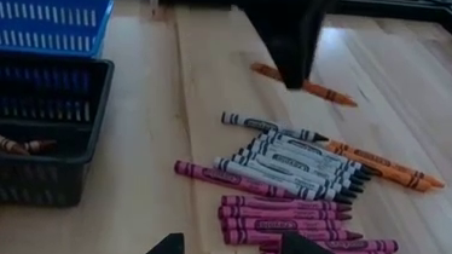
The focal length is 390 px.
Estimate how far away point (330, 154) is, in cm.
31.0
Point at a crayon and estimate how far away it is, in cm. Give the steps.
Position in the image: (189, 169)
Opposite edges: (174, 166), (292, 196)
Apparent size = sqrt((292 - 174)^2 + (196 - 166)^2) = 122 px
True size ≈ 8.7 cm
Depth = focal length * true size / apparent size = 390 * 8.7 / 122 = 27.8 cm
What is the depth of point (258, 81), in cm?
39.3
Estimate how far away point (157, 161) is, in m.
0.293
